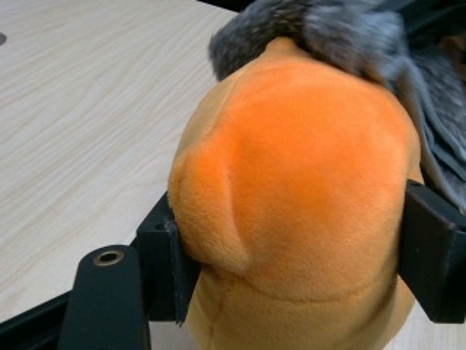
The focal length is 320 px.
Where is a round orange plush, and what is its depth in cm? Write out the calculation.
Location: (297, 158)
Opposite edges: (169, 193), (404, 193)
Span in the image = 404 - 169 = 235 px
Physical span ≈ 5.9 cm
Distance = focal length * physical span / span in the image = 320 * 5.9 / 235 = 8.0 cm
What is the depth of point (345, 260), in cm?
7.4
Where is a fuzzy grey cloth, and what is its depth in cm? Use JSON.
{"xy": [351, 35], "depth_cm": 10.9}
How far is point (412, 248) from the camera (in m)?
0.080
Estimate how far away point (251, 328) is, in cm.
8.1
